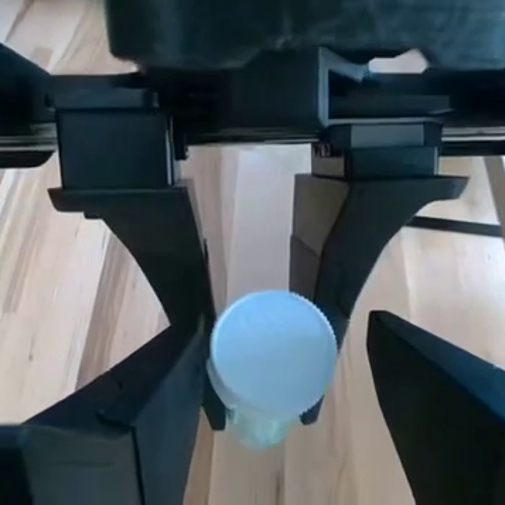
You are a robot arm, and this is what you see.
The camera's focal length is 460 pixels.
Test: the white cap width greater than 1 cm?
Options: Yes | No
Yes
